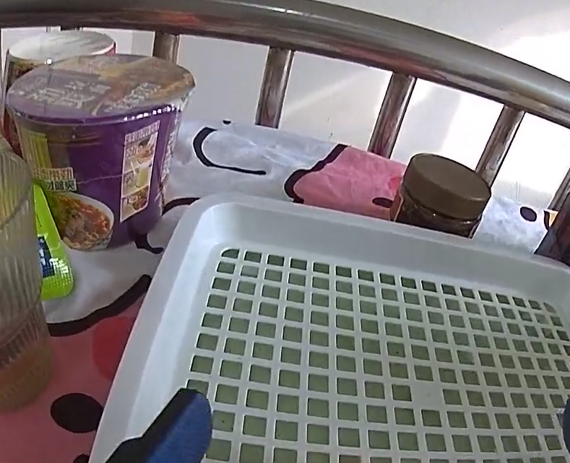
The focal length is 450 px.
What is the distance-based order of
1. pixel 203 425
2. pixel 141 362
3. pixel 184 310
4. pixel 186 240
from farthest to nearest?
pixel 186 240, pixel 184 310, pixel 141 362, pixel 203 425

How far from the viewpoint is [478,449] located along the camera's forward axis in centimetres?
19.8

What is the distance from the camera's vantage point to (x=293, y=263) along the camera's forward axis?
0.300 meters

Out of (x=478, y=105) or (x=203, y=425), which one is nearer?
(x=203, y=425)

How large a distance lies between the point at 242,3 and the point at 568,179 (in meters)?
0.473

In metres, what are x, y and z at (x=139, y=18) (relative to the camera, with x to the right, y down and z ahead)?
(-0.173, -0.236, 0.441)

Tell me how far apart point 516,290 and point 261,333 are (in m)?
0.204

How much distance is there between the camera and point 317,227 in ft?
0.998

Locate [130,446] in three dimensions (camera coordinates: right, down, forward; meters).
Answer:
(-0.036, 0.045, 0.086)

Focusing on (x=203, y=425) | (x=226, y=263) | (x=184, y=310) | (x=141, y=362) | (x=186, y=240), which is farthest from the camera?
(x=226, y=263)

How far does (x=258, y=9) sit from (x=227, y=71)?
113.0 cm

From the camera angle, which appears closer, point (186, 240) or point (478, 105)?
point (186, 240)

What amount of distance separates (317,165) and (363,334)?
0.222 metres

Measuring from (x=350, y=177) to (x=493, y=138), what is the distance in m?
0.210

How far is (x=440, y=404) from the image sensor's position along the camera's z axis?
0.221 metres

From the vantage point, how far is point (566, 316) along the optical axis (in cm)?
29.3

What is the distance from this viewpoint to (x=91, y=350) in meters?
0.227

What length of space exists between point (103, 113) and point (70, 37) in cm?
19.1

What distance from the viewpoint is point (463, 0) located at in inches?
49.26

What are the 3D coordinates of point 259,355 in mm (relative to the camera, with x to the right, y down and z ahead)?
(-15, 66, 234)

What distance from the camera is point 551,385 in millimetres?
237

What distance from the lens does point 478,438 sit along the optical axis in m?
0.203
